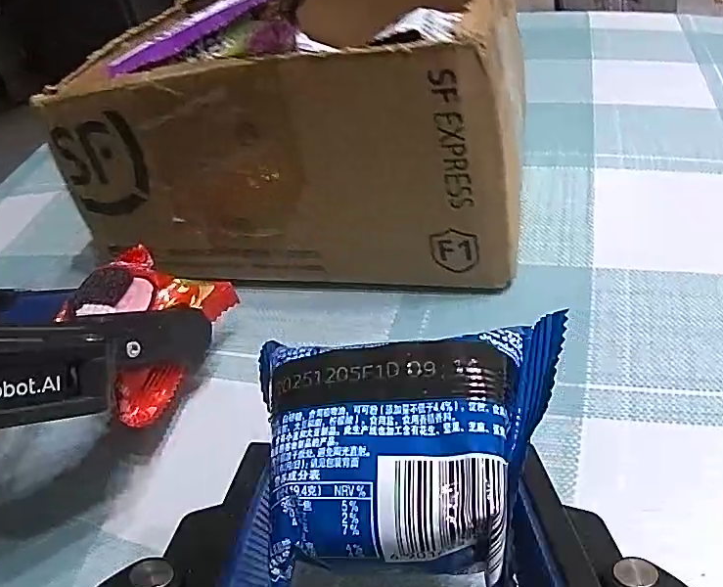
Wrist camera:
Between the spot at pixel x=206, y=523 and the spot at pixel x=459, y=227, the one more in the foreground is the spot at pixel x=206, y=523.
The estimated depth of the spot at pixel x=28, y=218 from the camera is 16 inches.
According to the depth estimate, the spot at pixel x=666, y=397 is 7 inches from the camera.
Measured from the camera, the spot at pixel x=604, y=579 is 3 inches away.
